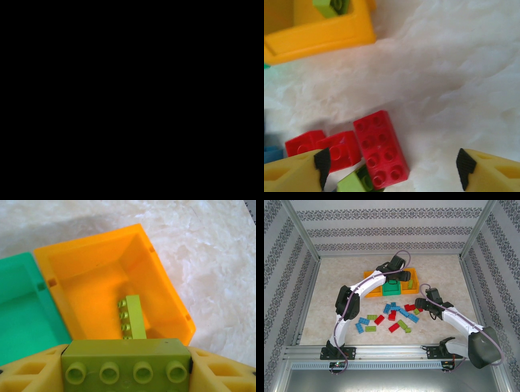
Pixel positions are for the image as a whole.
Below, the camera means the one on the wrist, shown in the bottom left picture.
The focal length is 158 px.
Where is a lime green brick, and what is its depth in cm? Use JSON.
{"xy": [127, 358], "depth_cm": 7.4}
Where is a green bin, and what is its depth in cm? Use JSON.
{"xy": [20, 304], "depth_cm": 19.4}
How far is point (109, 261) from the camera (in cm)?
23.5
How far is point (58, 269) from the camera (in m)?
0.179
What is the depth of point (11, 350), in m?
0.182
